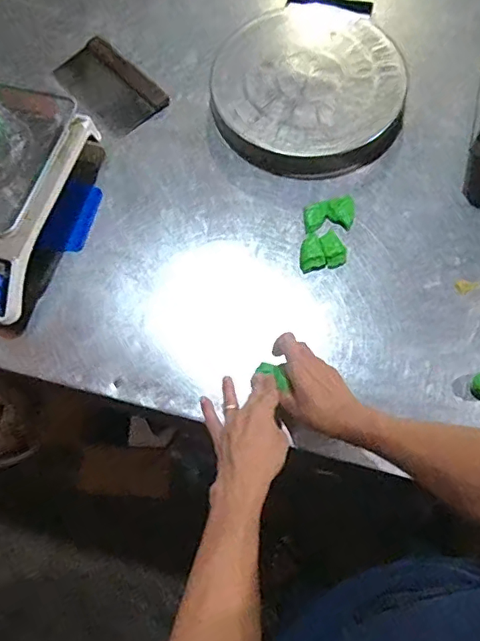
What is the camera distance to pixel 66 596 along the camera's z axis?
1387 mm

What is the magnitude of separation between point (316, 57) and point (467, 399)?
581mm

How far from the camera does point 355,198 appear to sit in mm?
775

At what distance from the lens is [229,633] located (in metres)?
0.378

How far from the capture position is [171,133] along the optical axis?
0.838 meters

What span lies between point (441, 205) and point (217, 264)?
13.60 inches

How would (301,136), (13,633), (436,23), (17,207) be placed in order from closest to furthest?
1. (17,207)
2. (301,136)
3. (436,23)
4. (13,633)

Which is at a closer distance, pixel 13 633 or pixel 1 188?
pixel 1 188

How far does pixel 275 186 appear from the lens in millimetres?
787

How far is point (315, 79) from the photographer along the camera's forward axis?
0.817 meters

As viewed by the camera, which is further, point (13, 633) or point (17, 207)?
point (13, 633)

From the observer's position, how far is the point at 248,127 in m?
0.798

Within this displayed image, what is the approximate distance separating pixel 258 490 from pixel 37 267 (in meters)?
0.469

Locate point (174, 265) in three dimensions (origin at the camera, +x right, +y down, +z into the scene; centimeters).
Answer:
(-9.7, -8.0, 75.6)

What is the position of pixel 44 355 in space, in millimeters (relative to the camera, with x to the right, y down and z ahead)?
(-274, 49, 719)

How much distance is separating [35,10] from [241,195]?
1.986 ft

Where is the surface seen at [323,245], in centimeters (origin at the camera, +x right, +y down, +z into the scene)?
(12.0, -10.7, 73.9)

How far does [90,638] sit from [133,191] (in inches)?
46.87

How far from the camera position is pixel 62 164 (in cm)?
72.4

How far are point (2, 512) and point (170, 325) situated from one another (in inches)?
41.12

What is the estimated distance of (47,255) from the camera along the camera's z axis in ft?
2.484

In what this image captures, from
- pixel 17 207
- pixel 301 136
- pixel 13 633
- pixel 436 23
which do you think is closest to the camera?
pixel 17 207
